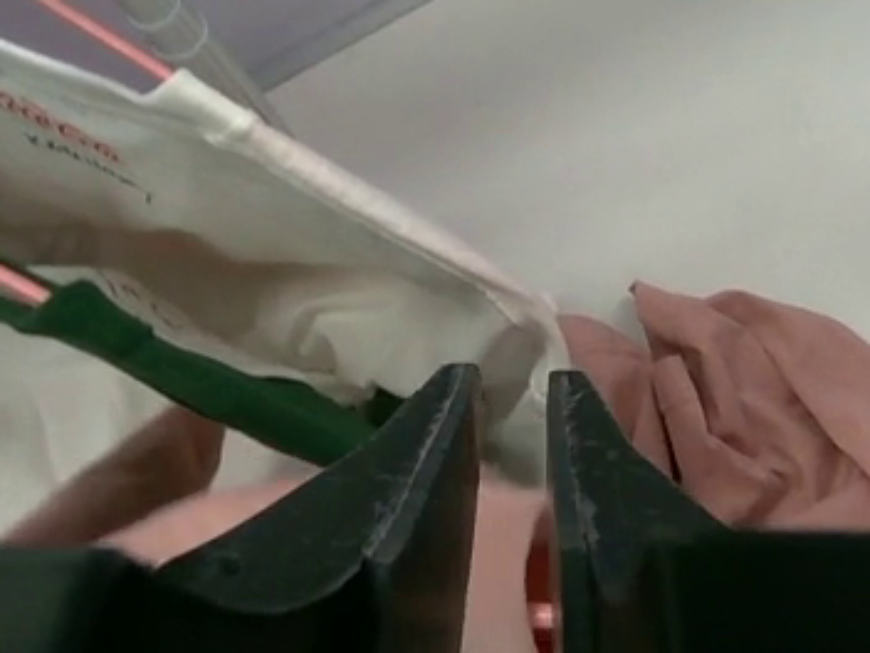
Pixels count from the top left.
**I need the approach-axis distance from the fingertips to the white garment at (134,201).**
21.8 cm

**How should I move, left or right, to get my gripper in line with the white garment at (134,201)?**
left

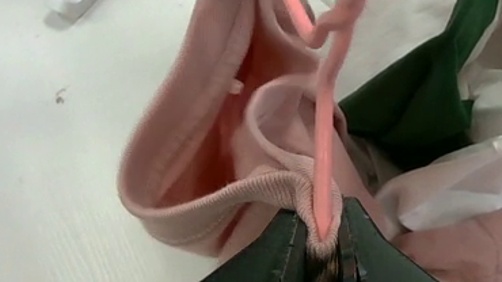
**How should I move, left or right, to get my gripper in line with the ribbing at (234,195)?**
left

